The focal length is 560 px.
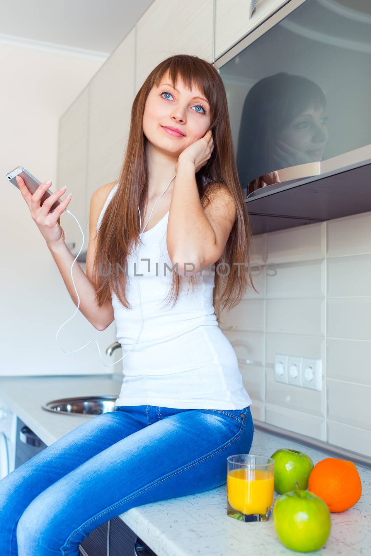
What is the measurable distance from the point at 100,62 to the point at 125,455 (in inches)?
94.7

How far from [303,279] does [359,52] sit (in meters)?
0.69

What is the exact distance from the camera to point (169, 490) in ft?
2.86

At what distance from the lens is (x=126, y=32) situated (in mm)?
2548

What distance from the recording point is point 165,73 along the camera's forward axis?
1.16 meters

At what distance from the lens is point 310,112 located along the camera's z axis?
94 cm

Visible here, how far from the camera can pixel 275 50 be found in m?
1.05

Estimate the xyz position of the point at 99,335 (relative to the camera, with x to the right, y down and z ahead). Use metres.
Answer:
(-0.41, 0.28, 2.69)

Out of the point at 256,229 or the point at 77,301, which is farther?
the point at 256,229

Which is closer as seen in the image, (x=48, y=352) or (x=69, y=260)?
(x=69, y=260)

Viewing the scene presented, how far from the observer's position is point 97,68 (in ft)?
9.11

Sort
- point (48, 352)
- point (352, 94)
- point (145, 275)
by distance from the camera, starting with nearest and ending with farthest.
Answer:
point (352, 94) < point (145, 275) < point (48, 352)

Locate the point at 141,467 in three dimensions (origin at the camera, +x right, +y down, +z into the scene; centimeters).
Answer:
(-7, 28, 83)

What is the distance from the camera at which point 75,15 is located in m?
2.39

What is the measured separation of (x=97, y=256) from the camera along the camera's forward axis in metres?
1.18

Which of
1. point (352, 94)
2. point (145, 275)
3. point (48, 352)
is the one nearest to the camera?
point (352, 94)

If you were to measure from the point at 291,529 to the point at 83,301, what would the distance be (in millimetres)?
672

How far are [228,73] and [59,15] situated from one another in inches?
59.1

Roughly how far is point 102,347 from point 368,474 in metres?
1.74

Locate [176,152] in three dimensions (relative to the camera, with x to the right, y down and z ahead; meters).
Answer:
(-0.02, -0.26, 1.16)

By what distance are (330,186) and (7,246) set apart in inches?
74.6

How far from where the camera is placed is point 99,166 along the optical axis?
215 cm
